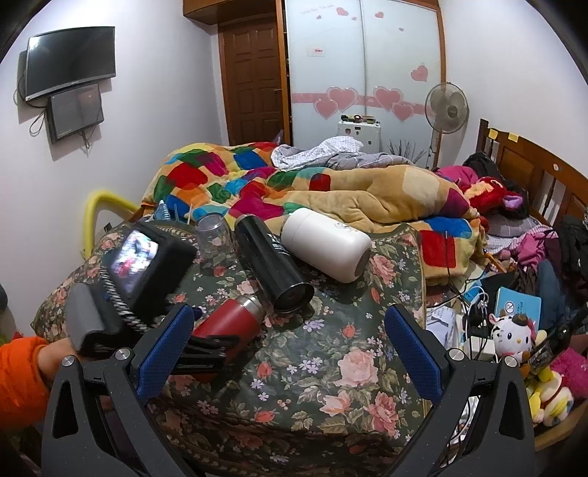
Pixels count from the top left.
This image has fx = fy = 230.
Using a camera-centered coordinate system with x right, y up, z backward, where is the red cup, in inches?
(-2.7, -3.8, -9.9)
